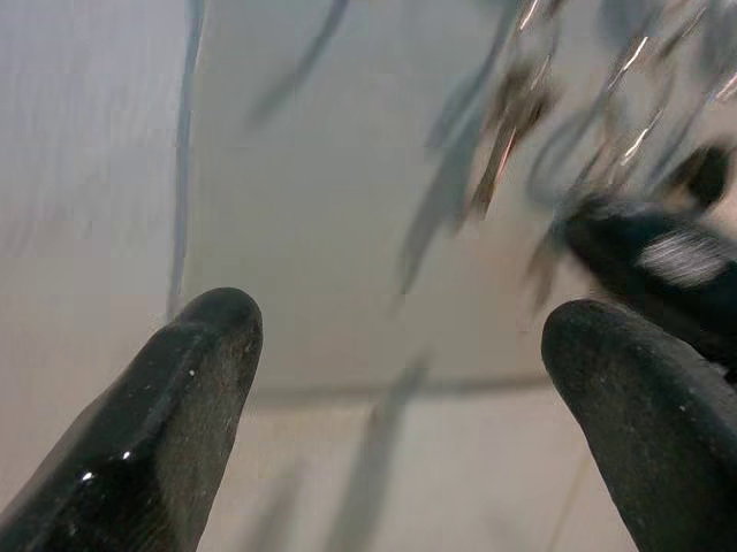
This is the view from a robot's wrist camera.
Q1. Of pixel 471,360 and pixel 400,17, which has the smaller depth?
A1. Pixel 400,17.

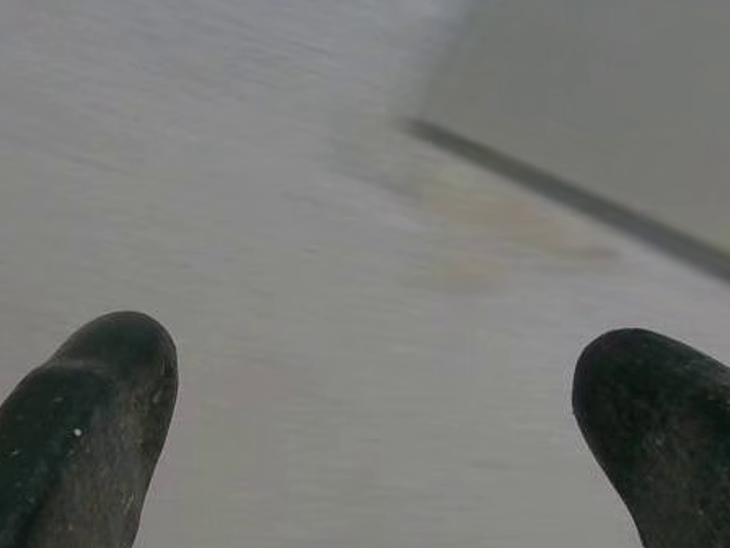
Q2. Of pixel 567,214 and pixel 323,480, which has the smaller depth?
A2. Pixel 567,214.

